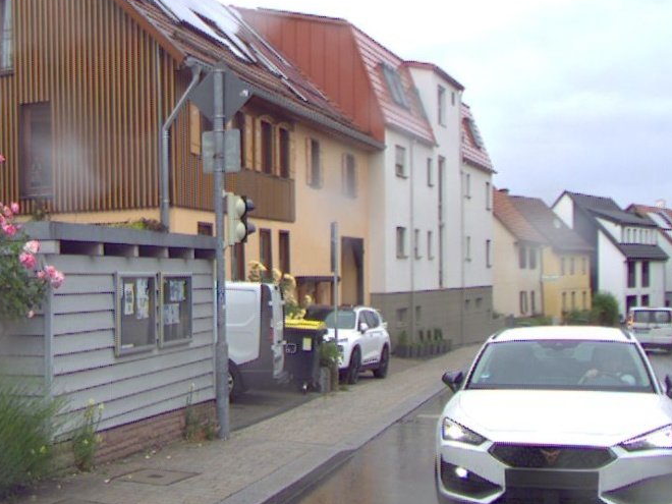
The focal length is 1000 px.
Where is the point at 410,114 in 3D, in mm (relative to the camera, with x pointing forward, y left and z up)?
(41345, -2711, 5138)

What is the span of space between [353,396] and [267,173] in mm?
10358

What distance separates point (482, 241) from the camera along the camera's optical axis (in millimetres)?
55923

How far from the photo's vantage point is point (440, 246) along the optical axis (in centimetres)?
4574

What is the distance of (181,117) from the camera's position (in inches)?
835

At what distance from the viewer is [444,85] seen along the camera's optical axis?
46.8 m

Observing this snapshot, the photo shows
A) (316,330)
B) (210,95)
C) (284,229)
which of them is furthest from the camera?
(284,229)

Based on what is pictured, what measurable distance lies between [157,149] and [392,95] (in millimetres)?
19552

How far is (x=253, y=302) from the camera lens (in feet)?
54.6

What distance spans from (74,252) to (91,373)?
1.16 m

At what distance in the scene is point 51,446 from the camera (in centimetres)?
801

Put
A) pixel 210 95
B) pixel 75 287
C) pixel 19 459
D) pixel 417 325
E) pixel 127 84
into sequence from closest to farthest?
1. pixel 19 459
2. pixel 75 287
3. pixel 210 95
4. pixel 127 84
5. pixel 417 325

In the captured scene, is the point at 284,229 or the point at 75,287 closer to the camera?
the point at 75,287

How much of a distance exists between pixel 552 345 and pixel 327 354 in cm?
1223

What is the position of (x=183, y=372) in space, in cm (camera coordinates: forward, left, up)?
(1181, 179, -137)

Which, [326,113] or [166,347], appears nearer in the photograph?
[166,347]

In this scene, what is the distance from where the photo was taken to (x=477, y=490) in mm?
7992

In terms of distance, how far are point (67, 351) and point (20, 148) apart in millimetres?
14036

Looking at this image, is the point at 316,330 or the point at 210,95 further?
the point at 316,330

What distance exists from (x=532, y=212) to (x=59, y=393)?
73.1 m

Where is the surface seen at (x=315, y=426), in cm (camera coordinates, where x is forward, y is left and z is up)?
(1314, 29, -216)

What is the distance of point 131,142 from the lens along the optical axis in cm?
2083

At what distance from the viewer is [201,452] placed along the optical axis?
9790mm
